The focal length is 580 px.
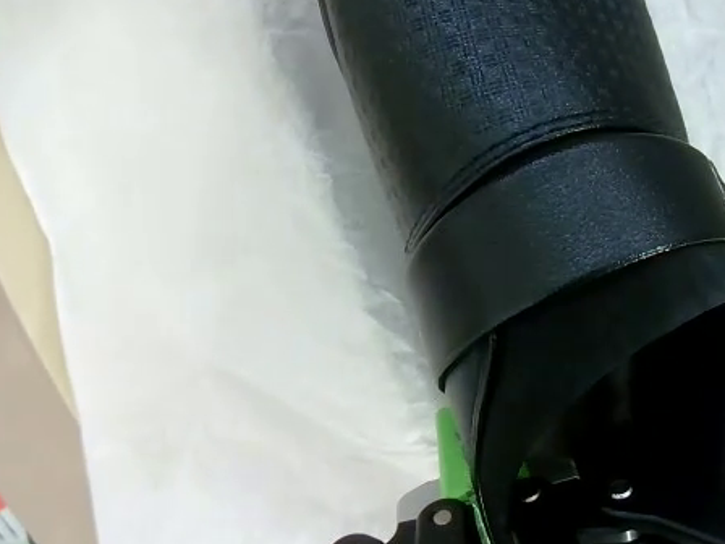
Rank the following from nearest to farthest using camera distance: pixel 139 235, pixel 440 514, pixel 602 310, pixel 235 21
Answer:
pixel 602 310, pixel 440 514, pixel 235 21, pixel 139 235

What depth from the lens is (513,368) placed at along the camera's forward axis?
94 mm

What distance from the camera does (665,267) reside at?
86 mm

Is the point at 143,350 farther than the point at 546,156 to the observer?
Yes

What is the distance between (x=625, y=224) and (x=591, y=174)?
0.01 metres

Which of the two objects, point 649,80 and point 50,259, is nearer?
point 649,80

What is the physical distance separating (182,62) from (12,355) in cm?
26.9

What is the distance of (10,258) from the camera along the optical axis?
0.948ft

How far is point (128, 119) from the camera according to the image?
0.24 m

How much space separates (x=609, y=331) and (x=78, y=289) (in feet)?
0.94

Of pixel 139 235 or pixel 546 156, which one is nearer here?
pixel 546 156

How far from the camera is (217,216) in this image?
23.5 centimetres

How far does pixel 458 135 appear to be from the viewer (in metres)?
0.10

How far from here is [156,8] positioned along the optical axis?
0.672 ft

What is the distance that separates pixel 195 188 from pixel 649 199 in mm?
189

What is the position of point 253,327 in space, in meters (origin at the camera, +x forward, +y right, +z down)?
(0.249, -0.047, 0.024)

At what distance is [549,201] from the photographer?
93 mm

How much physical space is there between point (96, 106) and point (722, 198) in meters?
0.26

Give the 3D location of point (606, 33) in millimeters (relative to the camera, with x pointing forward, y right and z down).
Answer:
(99, 46, -46)

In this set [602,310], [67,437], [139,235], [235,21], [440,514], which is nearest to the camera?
[602,310]

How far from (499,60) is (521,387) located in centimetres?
5.8

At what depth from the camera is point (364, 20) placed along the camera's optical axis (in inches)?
4.55

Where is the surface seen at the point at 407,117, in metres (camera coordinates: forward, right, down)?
(0.111, 0.008, -0.030)
